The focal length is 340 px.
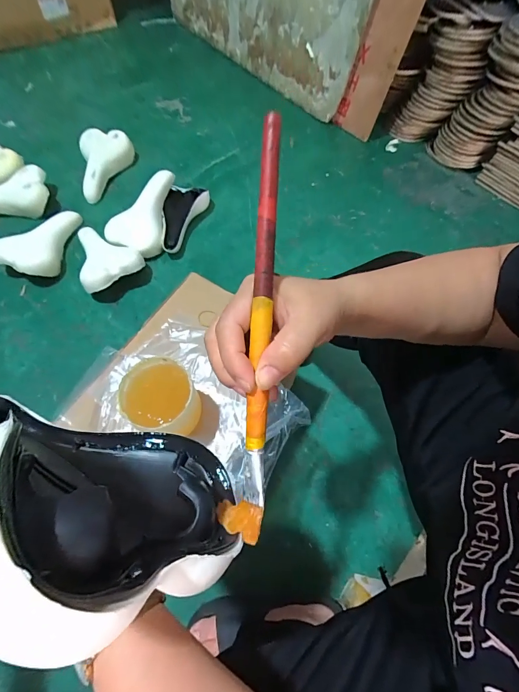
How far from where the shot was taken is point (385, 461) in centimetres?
71.7

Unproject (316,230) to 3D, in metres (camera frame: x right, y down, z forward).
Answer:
(0.174, -0.350, 1.014)

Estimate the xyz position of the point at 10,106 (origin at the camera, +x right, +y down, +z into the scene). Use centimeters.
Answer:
(-86.9, -83.9, 117.2)

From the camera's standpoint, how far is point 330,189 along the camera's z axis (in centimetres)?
110.3

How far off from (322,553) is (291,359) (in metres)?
0.58

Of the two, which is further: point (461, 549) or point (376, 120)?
point (376, 120)

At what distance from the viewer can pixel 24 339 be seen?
79.5 centimetres

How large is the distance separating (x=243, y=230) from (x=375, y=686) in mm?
977

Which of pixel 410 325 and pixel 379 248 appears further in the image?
pixel 379 248

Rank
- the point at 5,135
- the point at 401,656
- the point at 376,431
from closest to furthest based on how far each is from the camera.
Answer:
1. the point at 401,656
2. the point at 376,431
3. the point at 5,135

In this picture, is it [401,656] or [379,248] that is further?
[379,248]

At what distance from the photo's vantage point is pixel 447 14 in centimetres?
107.2

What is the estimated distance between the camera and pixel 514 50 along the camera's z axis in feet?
3.12

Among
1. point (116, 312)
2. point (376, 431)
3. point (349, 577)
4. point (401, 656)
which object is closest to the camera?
point (401, 656)

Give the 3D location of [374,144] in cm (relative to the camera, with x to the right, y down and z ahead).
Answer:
(42.0, -73.5, 122.5)

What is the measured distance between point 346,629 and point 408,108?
143.9 centimetres

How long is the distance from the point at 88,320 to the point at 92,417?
42.5cm

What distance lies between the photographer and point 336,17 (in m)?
1.12

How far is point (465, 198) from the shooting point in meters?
1.10

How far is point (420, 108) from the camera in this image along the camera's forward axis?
1154 millimetres

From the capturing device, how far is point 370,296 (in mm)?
271

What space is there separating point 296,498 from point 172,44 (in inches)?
67.59

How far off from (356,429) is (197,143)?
1.07 metres
